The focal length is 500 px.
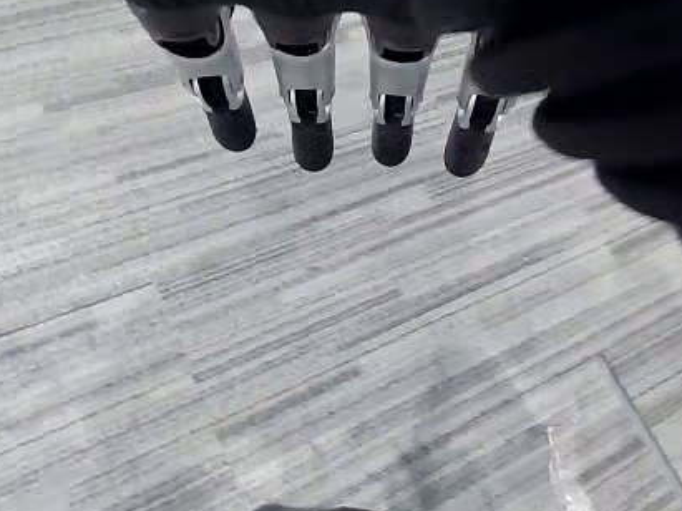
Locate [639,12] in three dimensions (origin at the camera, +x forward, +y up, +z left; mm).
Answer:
(76, 39, -48)

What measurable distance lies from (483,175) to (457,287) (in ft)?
0.590

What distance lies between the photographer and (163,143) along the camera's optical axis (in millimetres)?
678

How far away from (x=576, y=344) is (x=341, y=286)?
31.7 cm

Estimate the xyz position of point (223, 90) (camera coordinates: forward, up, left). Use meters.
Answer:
(0.154, 0.049, 0.035)

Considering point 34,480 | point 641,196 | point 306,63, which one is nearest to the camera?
point 641,196

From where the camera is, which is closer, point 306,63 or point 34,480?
point 306,63

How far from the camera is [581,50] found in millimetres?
85

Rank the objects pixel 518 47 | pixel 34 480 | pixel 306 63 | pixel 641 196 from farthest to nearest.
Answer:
pixel 34 480 → pixel 306 63 → pixel 641 196 → pixel 518 47

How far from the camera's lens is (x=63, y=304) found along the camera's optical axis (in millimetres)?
598

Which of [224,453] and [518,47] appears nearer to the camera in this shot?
[518,47]

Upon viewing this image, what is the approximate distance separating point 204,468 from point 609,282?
0.558 meters

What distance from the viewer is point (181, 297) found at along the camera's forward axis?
2.007 ft

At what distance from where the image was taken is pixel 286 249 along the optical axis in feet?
2.112

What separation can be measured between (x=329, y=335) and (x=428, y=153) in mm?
298

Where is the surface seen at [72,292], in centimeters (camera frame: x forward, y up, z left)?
(60.3, -4.1, 29.5)

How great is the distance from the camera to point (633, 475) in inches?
22.88

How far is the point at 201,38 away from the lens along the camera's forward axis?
9.4 cm

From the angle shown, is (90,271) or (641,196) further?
(90,271)

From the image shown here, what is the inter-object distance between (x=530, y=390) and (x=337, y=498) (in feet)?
0.853

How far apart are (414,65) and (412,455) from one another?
1.640 ft

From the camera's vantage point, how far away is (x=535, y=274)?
662 mm

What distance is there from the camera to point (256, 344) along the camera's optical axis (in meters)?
0.602
